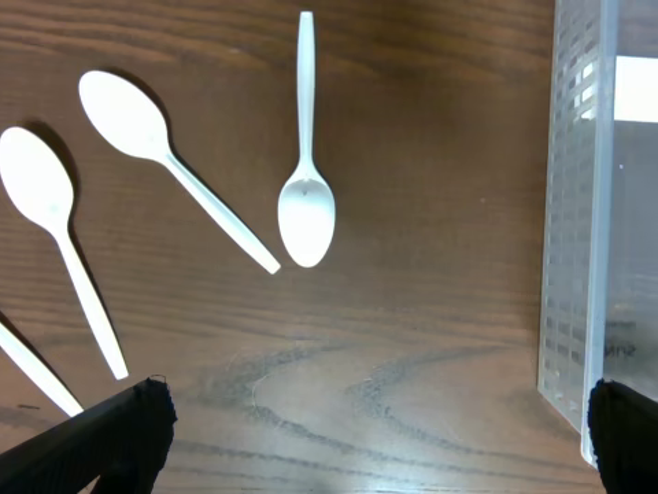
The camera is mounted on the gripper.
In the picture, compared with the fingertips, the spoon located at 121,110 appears higher.
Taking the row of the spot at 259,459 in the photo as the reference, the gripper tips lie above it.
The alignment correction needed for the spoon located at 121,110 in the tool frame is 16.4cm to the left and 2.7cm up.
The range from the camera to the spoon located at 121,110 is 28.5cm.
